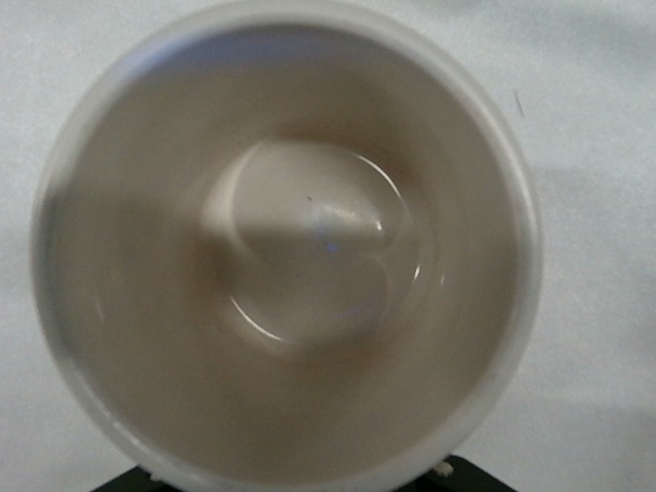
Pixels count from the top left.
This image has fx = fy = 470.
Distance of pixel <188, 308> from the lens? about 0.147 metres
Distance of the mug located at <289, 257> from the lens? about 0.172 metres
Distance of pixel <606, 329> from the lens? about 0.177 metres
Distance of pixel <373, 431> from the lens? about 0.116 metres
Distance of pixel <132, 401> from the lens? about 0.102 metres
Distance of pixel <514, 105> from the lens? about 0.183 metres
